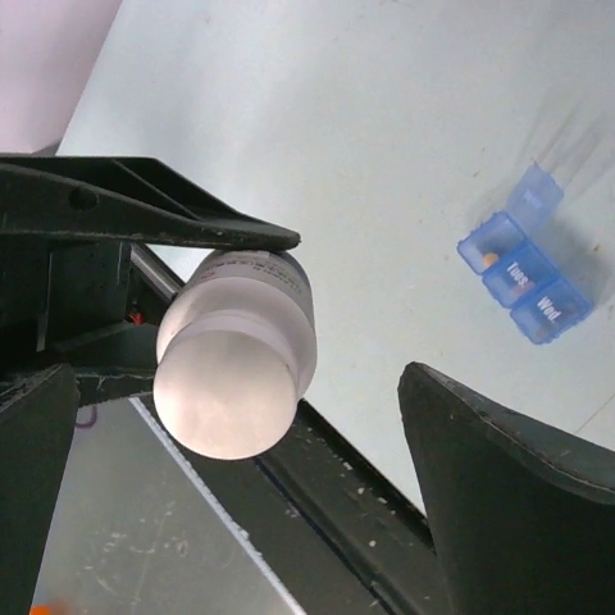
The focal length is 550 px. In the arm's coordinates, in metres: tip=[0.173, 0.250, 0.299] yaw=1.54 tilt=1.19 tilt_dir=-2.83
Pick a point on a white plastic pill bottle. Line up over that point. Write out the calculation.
White plastic pill bottle: at (237, 351)
Where the gripper would land: (238, 373)
Error right in the picture ≈ 0.003 m
Error up in the picture ≈ 0.005 m
Picture right, in the arm's axes = (cos(yaw), sin(yaw)) = (cos(1.54), sin(1.54)) = (0.031, 1.000)
Picture up, in the arm's axes = (-sin(yaw), cos(yaw)) = (-1.000, 0.031)
Move = error right × picture right + error up × picture up = 0.003 × (0.031, 1.000) + 0.005 × (-1.000, 0.031) = (-0.005, 0.003) m
New position = tip + move = (0.173, 0.250) + (-0.005, 0.003) = (0.168, 0.253) m
Distance to move = √((-0.005)² + 0.003²) = 0.006 m
Lined up before moving (within 0.02 m)? 0.006 < 0.02, so yes
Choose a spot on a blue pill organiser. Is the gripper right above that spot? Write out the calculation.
Blue pill organiser: at (528, 285)
Where the gripper would land: (238, 373)
Error right in the picture ≈ 0.021 m
Error up in the picture ≈ 0.068 m
Picture right, in the arm's axes = (cos(yaw), sin(yaw)) = (cos(1.54), sin(1.54)) = (0.031, 1.000)
Picture up, in the arm's axes = (-sin(yaw), cos(yaw)) = (-1.000, 0.031)
Move = error right × picture right + error up × picture up = 0.021 × (0.031, 1.000) + 0.068 × (-1.000, 0.031) = (-0.067, 0.023) m
New position = tip + move = (0.173, 0.250) + (-0.067, 0.023) = (0.106, 0.273) m
Distance to move = √((-0.067)² + 0.023²) = 0.071 m
Lined up (within 0.02 m)? 0.071 ≥ 0.02, so no
